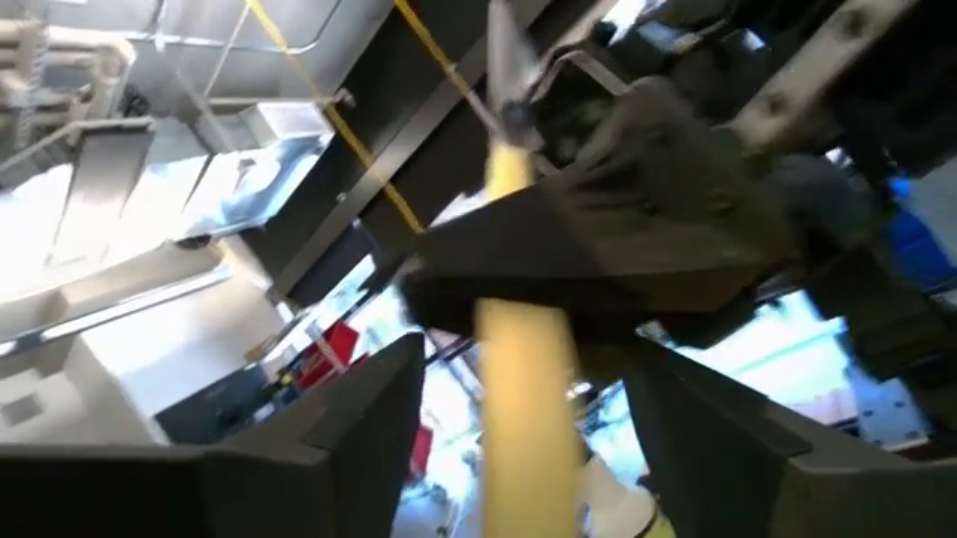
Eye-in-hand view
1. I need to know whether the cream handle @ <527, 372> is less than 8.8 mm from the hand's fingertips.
No.
